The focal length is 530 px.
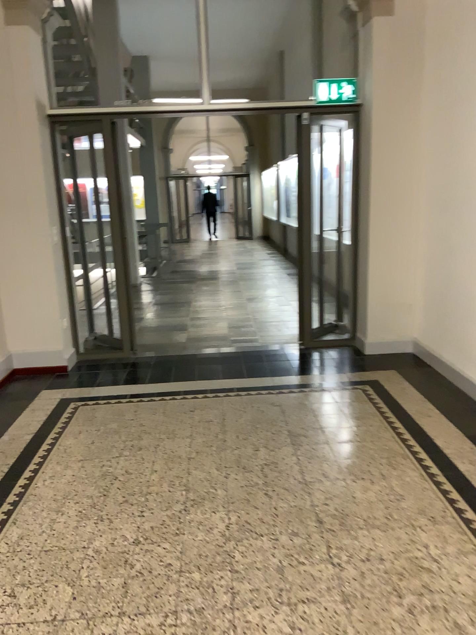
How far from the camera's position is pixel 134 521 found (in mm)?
2412

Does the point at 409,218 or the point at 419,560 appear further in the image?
the point at 409,218

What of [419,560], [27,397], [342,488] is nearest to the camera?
[419,560]

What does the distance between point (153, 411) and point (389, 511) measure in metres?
1.79

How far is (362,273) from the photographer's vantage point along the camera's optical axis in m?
4.72

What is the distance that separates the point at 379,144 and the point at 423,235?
0.86 metres

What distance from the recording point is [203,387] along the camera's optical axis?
13.3 feet

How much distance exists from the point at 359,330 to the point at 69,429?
2.72 meters

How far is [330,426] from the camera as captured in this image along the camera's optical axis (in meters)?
3.32

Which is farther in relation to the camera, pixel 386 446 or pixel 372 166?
pixel 372 166

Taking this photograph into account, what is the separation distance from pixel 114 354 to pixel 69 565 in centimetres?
288

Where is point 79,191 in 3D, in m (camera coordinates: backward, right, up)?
(-4.78, -1.45, 1.13)

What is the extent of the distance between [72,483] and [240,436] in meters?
1.00

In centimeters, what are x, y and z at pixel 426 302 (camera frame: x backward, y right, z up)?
(-453, 161, 11)

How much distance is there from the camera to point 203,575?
2.05m

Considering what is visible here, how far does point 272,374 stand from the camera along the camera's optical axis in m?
4.33

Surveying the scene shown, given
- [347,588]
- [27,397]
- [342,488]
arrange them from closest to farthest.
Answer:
[347,588]
[342,488]
[27,397]

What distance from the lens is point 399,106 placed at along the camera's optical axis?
4.33 m

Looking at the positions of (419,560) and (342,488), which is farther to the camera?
(342,488)

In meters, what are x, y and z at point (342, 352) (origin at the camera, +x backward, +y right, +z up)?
(-4.78, 0.93, -0.33)

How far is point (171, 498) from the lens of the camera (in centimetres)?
258

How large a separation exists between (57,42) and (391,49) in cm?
274

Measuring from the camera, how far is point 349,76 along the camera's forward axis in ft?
15.2
